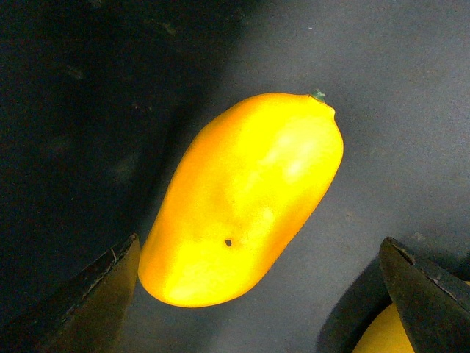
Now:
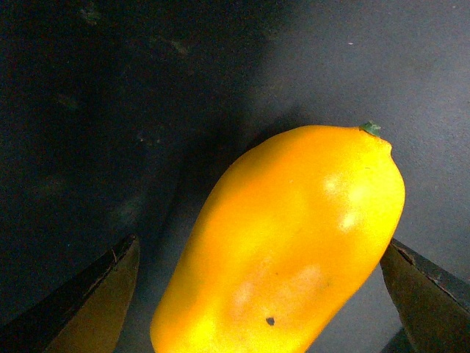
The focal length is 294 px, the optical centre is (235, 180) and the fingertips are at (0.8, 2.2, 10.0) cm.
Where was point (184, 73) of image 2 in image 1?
[172, 50]
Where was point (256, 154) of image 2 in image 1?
[221, 121]
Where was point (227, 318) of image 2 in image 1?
[193, 244]
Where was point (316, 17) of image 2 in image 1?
[281, 5]
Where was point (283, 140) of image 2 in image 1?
[242, 108]
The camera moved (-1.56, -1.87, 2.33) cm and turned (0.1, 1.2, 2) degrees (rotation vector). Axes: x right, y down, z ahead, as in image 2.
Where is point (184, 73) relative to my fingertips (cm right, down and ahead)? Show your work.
In image 1: (172, 50)
Lens distortion: small
With the camera's turn undone = (172, 50) rotated by (-0.1, -1.2, -2) degrees = (161, 52)
Shift in x = 161 - 184 = -23 px
Pixels from centre = 161 - 235 = -74 px
Depth = (focal length * move right - pixels from centre * move ahead) / shift = (294 * (-1.56) - (-74) * 2.33) / (-23) = (-458.64 - (-172.42)) / (-23) = -286.22 / (-23) = 12.4 cm
Right of the camera = (x - centre x) * depth / focal length = (184 - 235) * 12.4 / 294 = -2.2 cm
Down from the camera = (y - centre y) * depth / focal length = (73 - 180) * 12.4 / 294 = -4.5 cm
From the fingertips = (right, down, depth) - fingertips = (-2.2, -4.5, 12.4) - (0.8, 2.2, 10.0) = (-3.0, -6.7, 2.4) cm
Between the fingers? no
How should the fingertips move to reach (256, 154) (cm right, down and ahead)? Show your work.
In image 1: (221, 121)
Lens distortion: small
With the camera's turn undone = (221, 121) rotated by (-0.1, -1.2, -2) degrees = (213, 122)
Shift in x = 213 - 256 = -43 px
Pixels from centre = 213 - 235 = -22 px
Depth = (focal length * move right - pixels from centre * move ahead) / shift = (294 * (-1.56) - (-22) * 2.33) / (-43) = (-458.64 - (-51.26)) / (-43) = -407.38 / (-43) = 9.5 cm
Right of the camera = (x - centre x) * depth / focal length = (256 - 235) * 9.5 / 294 = 0.7 cm
Down from the camera = (y - centre y) * depth / focal length = (154 - 180) * 9.5 / 294 = -0.8 cm
From the fingertips = (right, down, depth) - fingertips = (0.7, -0.8, 9.5) - (0.8, 2.2, 10.0) = (-0.1, -3.0, -0.5) cm
Between the fingers? no
